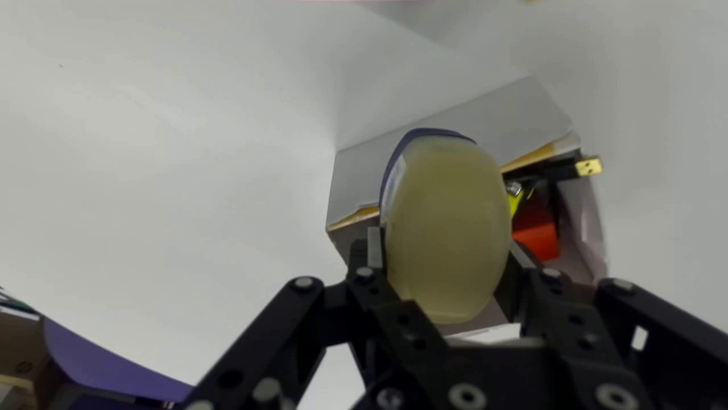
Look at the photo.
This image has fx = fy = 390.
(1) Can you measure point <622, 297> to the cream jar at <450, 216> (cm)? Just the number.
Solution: 5.5
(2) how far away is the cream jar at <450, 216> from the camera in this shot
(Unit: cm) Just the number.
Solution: 13.8
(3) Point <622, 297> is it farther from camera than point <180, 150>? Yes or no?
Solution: No
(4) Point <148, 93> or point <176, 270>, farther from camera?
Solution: point <176, 270>
